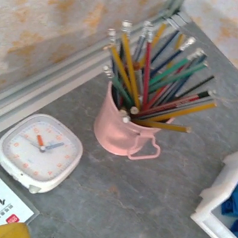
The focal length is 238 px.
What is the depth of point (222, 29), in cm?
57.2
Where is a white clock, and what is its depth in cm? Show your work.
Position in the image: (39, 151)
Opposite edges: (16, 179), (61, 123)
Size in pixels = sqrt((61 - 16)**2 + (179 - 123)**2) = 72 px
Real size ~ 9.4 cm
Distance = focal length * real size / size in pixels = 238 * 9.4 / 72 = 31.1 cm
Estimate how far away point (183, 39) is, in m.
0.29
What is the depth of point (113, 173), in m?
0.38
